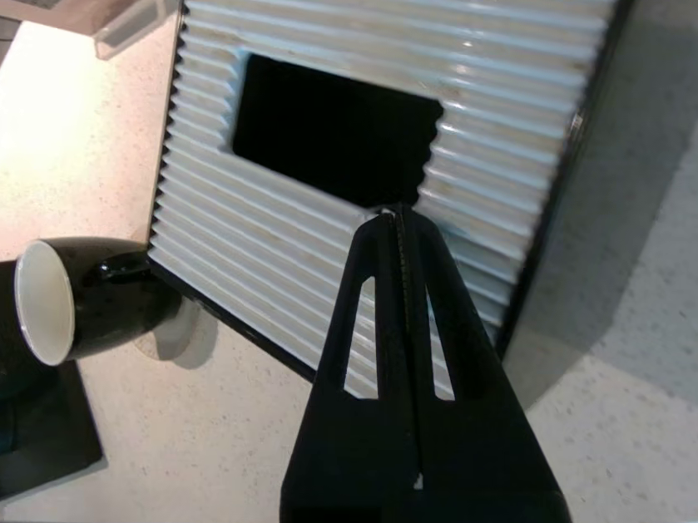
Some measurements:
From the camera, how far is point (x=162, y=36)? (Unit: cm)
About 41.9 cm.
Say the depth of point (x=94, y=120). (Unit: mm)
About 497 mm.
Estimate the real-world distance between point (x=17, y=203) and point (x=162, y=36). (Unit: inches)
About 12.9 in.
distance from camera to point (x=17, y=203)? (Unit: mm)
About 619 mm.
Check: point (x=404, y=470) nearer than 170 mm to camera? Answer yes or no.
Yes.
